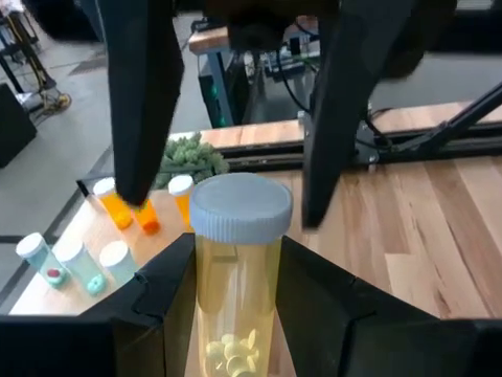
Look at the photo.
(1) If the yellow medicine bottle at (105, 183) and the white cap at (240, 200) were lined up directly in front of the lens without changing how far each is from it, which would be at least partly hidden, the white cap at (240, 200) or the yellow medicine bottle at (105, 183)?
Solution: the yellow medicine bottle
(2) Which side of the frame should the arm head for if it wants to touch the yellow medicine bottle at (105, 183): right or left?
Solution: left
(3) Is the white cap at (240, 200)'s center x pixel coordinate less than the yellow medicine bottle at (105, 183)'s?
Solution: no
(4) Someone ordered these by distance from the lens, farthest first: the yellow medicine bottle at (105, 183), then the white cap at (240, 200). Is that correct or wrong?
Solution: correct
